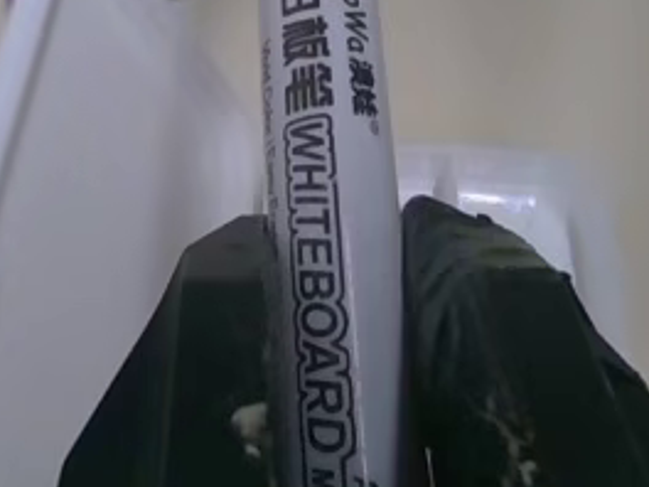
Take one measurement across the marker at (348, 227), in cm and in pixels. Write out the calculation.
Physical size ≈ 1.2 cm
Edges: (275, 235), (399, 222)
Apparent size = √((399 − 275)² + (235 − 222)²) = 125 px
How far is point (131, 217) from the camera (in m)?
0.19
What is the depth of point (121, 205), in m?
0.19
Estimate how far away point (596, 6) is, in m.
0.30
